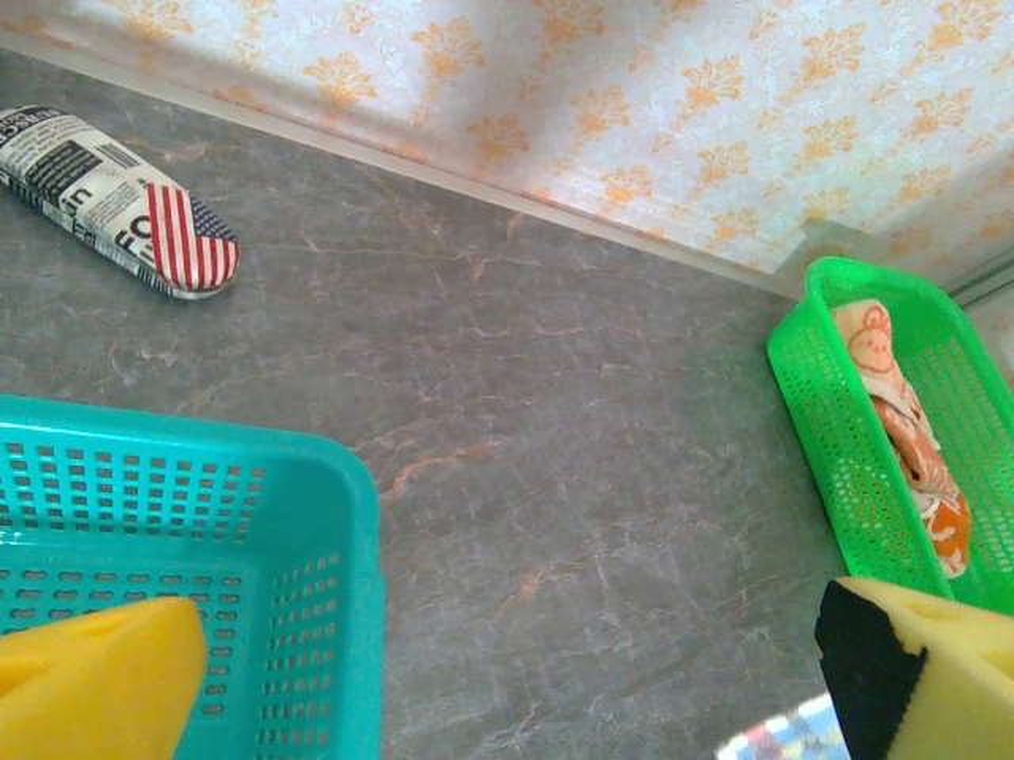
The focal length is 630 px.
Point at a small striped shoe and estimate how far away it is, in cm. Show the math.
Pixel: (119, 190)
Edge pixels: (84, 243), (142, 158)
Span in pixels = √((142 − 84)² + (243 − 158)²) = 103 px
Real span ≈ 6.5 cm
Distance = focal length × real span ÷ span in pixels = 630 × 6.5 ÷ 103 = 39.8 cm
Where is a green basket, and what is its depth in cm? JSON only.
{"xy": [840, 429], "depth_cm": 55.1}
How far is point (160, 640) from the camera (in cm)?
8.5
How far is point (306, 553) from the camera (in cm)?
31.3
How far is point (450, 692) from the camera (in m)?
0.370
